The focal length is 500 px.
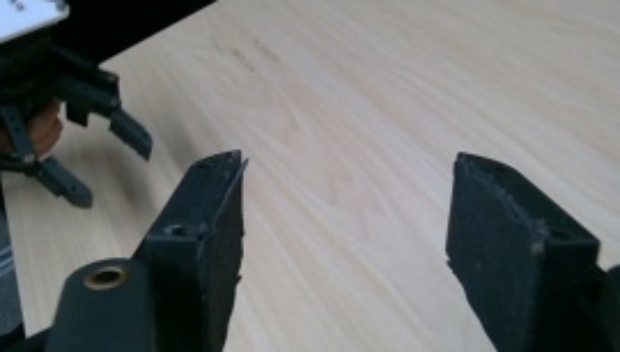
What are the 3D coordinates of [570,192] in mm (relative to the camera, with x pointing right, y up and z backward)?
(169, -10, -328)

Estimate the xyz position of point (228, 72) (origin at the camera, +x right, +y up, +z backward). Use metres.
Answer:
(-0.083, 0.105, -0.499)

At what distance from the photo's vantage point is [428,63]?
1.436 feet

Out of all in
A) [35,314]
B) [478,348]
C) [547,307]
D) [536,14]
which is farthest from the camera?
[536,14]

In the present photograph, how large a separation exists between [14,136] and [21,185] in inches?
5.98

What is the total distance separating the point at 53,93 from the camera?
1.192 ft

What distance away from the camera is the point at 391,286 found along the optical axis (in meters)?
0.32

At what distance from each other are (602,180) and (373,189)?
150 millimetres

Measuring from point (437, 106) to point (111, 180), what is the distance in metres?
0.29

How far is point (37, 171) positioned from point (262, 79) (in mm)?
222

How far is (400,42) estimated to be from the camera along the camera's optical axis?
1.525 feet

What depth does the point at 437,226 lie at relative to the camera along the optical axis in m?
0.34

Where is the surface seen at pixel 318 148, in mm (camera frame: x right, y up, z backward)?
(6, 23, -405)

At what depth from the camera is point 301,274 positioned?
33.7 centimetres

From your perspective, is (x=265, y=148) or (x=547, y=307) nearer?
(x=547, y=307)

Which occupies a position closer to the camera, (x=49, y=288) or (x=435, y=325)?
(x=435, y=325)

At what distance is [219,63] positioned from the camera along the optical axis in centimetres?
51.2

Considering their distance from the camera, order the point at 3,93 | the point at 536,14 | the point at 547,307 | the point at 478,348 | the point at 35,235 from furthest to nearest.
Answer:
1. the point at 536,14
2. the point at 35,235
3. the point at 3,93
4. the point at 478,348
5. the point at 547,307

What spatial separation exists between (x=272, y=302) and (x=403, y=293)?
84 millimetres

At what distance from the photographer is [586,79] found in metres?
0.39

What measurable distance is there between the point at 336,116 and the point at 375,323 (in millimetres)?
184

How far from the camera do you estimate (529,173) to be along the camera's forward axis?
34.5 centimetres
